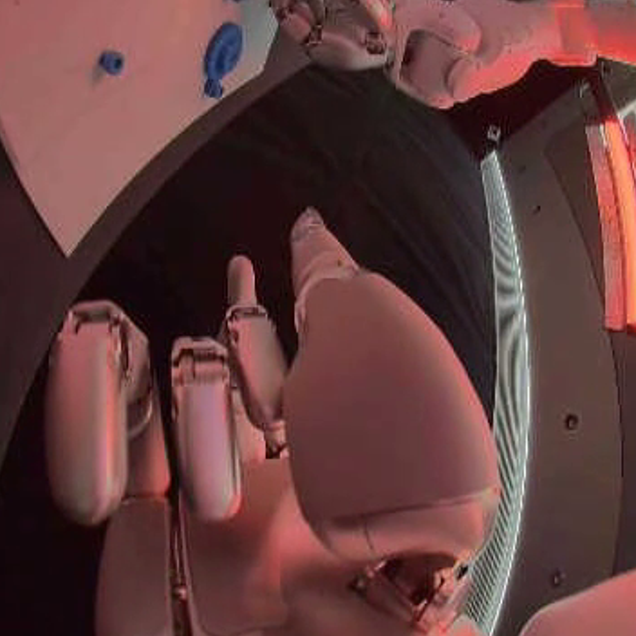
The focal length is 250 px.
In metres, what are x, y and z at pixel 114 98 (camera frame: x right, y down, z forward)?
(-0.159, -0.141, 0.119)

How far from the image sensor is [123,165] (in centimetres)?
18.4

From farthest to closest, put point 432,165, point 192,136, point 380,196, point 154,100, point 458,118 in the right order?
1. point 458,118
2. point 432,165
3. point 380,196
4. point 192,136
5. point 154,100

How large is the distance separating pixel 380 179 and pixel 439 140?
1122 millimetres

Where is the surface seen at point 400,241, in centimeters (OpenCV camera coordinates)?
(35.4, -26.1, 99.5)

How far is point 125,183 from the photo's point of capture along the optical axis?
0.669 feet

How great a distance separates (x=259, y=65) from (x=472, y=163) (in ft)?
8.31

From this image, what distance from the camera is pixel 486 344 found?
1310 mm

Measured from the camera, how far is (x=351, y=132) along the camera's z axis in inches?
38.49

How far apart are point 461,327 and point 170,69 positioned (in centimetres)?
135.8

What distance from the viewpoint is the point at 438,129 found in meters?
1.68

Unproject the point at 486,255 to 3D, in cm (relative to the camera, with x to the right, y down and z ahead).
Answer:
(129.4, -37.3, 159.3)

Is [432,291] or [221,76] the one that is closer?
[221,76]

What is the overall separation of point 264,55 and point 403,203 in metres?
0.92

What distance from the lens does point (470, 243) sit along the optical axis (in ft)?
4.74

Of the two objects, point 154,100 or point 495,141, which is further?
point 495,141

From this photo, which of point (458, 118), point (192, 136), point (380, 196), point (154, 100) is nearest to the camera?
point (154, 100)

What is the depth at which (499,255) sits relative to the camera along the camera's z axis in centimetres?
164.8

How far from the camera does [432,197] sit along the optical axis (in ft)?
4.16

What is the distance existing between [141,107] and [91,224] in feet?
0.36

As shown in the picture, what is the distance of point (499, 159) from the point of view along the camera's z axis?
1994mm

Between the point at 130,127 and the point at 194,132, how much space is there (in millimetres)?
146

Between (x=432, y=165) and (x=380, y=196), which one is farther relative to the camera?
(x=432, y=165)
